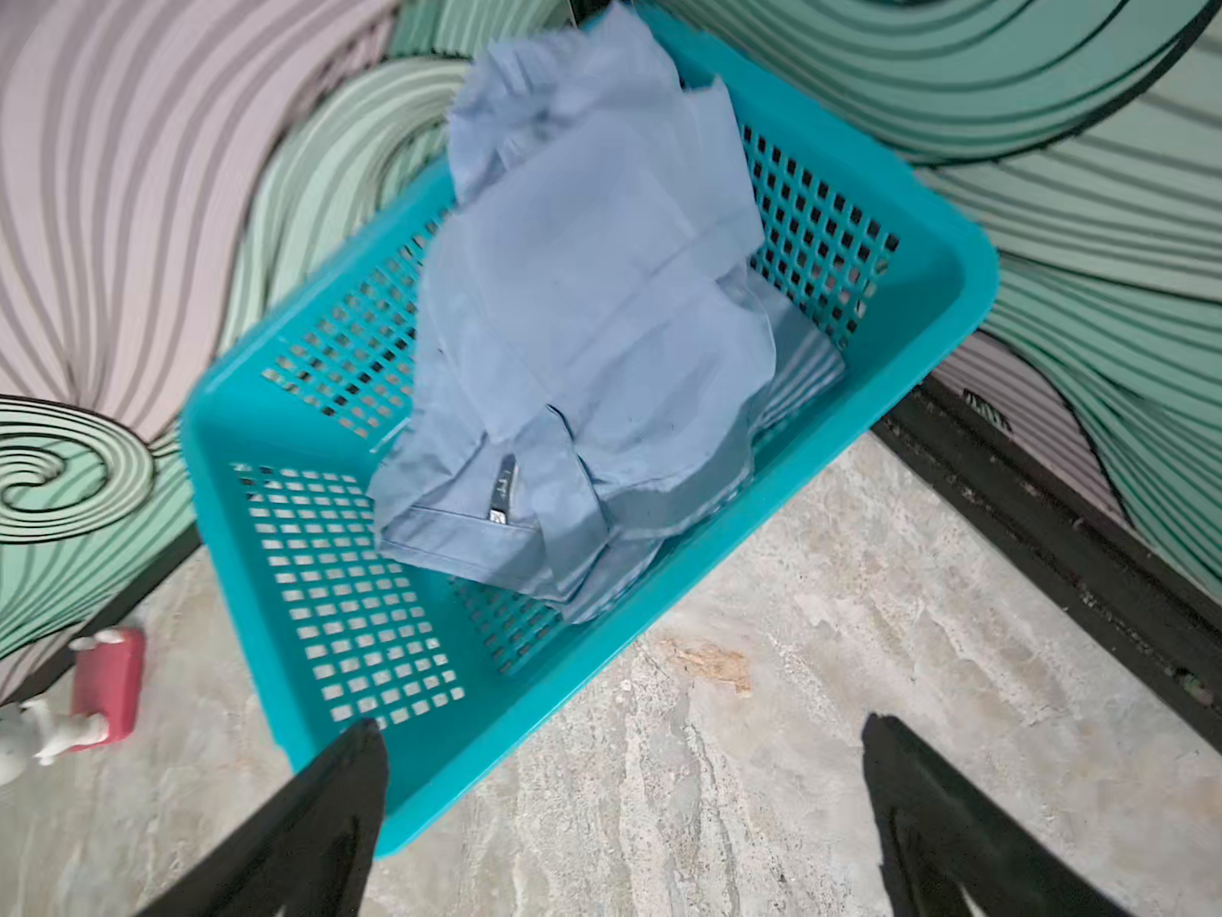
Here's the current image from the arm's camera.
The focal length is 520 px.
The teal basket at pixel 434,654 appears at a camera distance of 11.4 inches.
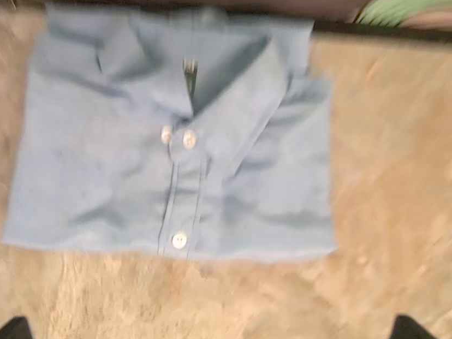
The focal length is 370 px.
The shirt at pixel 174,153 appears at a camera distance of 12.6 inches.
